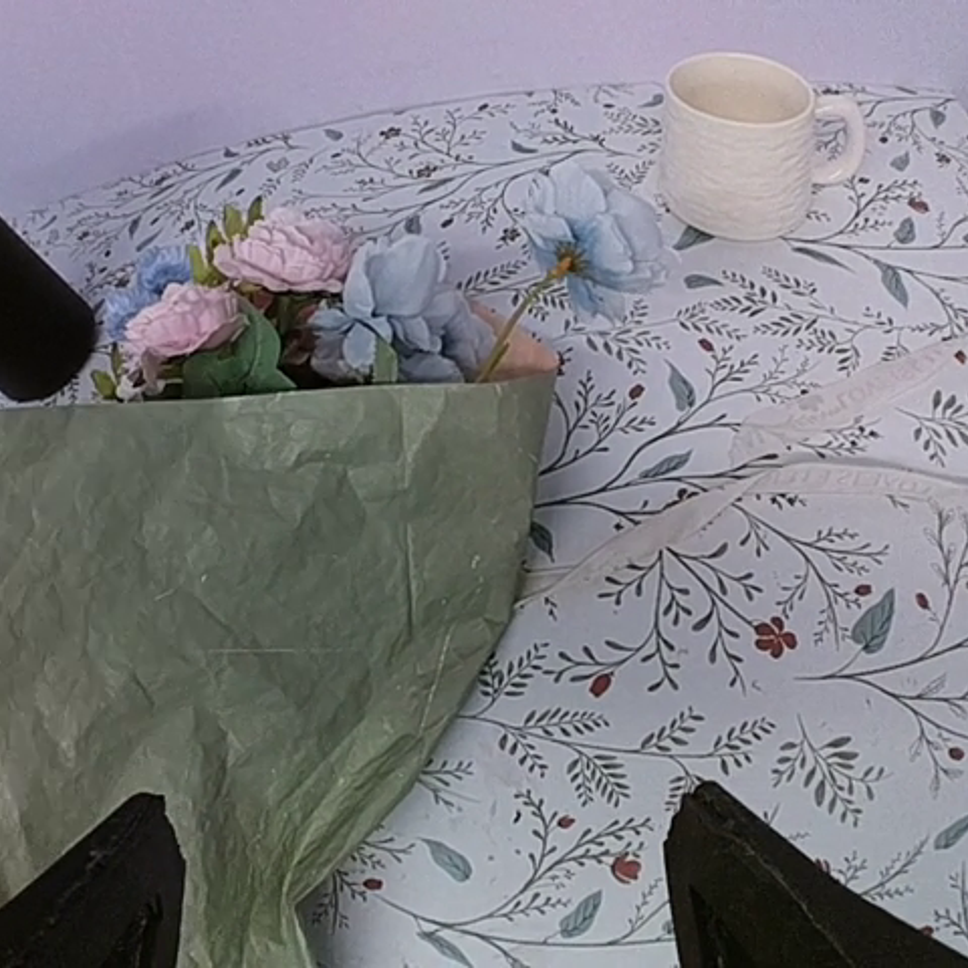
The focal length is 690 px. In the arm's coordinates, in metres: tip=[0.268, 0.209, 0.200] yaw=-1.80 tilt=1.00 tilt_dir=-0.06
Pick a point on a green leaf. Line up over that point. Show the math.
Green leaf: at (870, 634)
Where the gripper would land: (547, 836)
Error right in the picture ≈ 0.153 m
Error up in the picture ≈ 0.063 m
Picture right, in the arm's axes = (cos(yaw), sin(yaw)) = (cos(-1.80), sin(-1.80)) = (-0.227, -0.974)
Picture up, in the arm's axes = (-sin(yaw), cos(yaw)) = (0.974, -0.227)
Move = error right × picture right + error up × picture up = 0.153 × (-0.227, -0.974) + 0.063 × (0.974, -0.227) = (0.027, -0.163) m
Target = tip + move = (0.268, 0.209) + (0.027, -0.163) = (0.295, 0.046) m
Distance to move = √(0.027² + (-0.163)²) = 0.165 m
Already lined up (within 0.02 m)? 0.165 ≥ 0.02, so no
